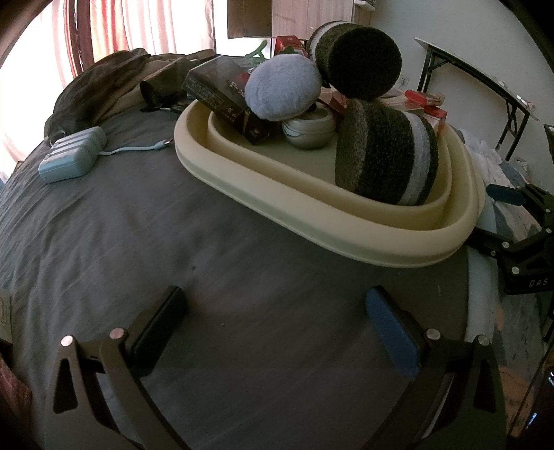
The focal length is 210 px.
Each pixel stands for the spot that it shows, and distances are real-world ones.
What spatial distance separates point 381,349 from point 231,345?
7.3 cm

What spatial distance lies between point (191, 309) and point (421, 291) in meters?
0.13

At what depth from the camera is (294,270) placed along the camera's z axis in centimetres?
10.9

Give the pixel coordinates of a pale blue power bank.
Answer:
[70, 154]

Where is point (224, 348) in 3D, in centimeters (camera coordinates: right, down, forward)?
(-2.3, 5.7, 8.4)

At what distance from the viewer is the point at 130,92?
0.869ft

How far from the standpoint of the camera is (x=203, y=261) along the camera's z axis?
0.11 m

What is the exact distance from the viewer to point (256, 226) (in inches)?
4.94

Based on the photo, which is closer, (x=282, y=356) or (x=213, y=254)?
(x=282, y=356)

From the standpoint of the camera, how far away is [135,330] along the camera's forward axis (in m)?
0.06

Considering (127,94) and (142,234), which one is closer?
(142,234)

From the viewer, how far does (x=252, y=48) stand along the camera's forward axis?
4.941 feet

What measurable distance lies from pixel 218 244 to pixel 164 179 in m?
0.08

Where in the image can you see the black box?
(221, 99)

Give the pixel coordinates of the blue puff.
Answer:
(282, 88)

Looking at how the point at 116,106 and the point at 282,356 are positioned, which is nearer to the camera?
the point at 282,356

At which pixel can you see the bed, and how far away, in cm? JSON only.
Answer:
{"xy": [145, 214], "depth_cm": 13.0}

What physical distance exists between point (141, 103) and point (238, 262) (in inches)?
14.55

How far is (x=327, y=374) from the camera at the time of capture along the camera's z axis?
0.08 metres

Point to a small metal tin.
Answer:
(308,129)

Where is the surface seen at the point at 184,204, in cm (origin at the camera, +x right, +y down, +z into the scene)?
(-6.1, -1.3, 13.6)

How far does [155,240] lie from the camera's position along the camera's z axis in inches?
4.63
